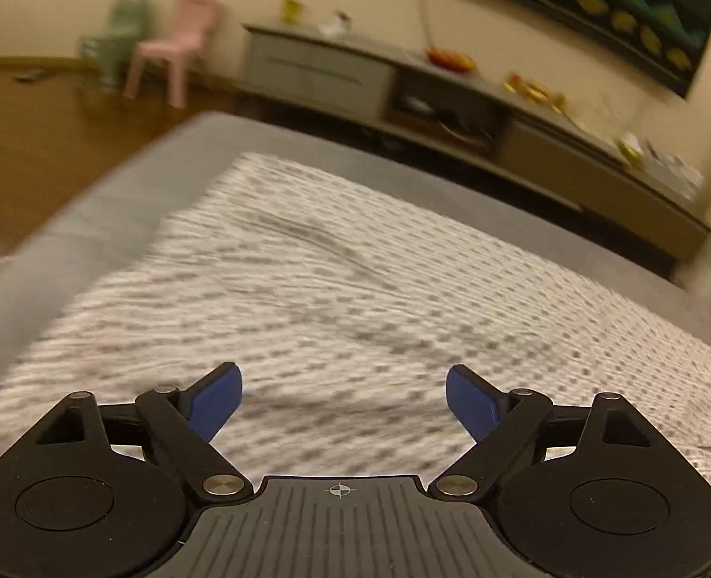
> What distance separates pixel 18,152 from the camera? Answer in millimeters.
1180
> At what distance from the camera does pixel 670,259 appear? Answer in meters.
1.574
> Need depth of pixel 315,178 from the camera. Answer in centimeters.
46.3
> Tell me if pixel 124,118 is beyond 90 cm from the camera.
yes
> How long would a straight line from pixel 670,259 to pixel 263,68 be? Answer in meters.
2.197
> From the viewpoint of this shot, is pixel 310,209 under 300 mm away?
no
